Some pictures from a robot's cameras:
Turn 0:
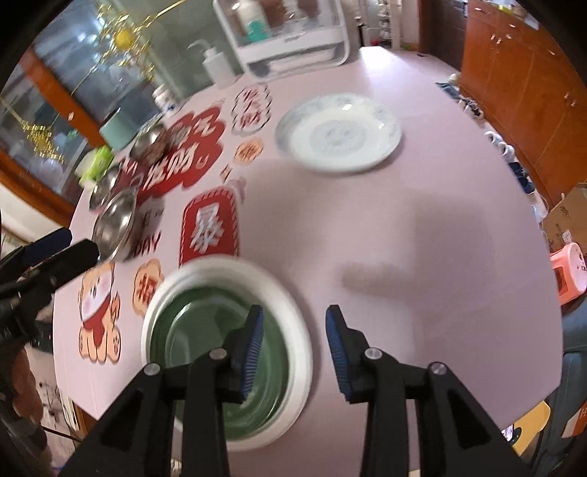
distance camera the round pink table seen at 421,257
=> 8.2 inches.
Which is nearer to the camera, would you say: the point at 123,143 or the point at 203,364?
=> That would be the point at 203,364.
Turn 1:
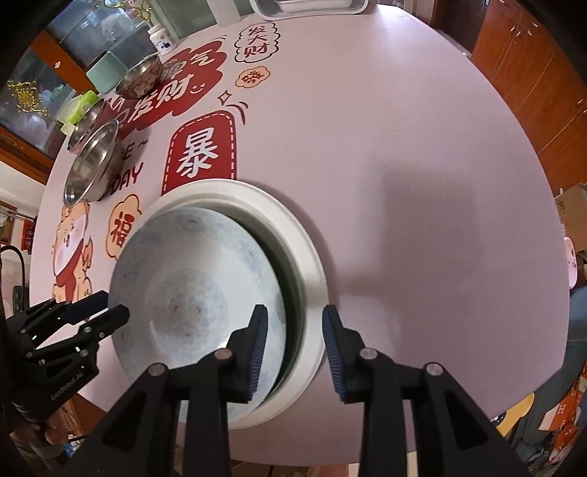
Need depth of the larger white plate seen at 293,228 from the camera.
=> Looks like 6.6 inches.
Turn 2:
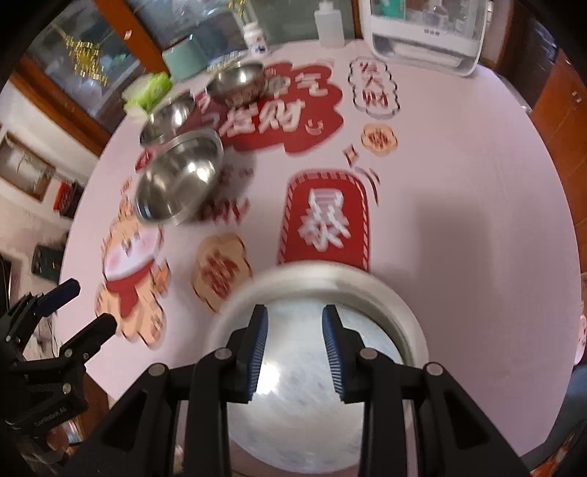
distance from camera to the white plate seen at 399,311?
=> Around 7.2 inches.
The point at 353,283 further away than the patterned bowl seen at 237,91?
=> No
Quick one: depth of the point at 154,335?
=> It's 9.8 inches away.
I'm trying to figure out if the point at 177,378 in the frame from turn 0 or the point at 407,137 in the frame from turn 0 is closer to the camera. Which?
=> The point at 177,378 in the frame from turn 0.
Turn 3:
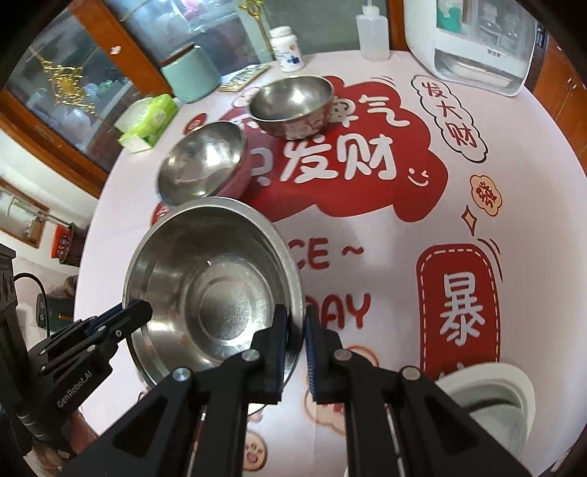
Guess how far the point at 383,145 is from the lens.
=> The depth is 9.4 inches.
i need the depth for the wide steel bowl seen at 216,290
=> Its depth is about 6.9 inches.
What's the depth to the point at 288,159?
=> Approximately 10.4 inches.
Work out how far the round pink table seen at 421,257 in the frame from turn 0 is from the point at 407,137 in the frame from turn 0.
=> Roughly 7.3 inches.
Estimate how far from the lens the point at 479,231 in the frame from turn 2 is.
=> Roughly 7.9 inches from the viewpoint.
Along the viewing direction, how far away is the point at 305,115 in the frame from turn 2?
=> Close to 11.7 inches.
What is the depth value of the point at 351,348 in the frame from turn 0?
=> That's 3.1 inches.
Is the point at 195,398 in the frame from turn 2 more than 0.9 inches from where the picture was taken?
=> Yes
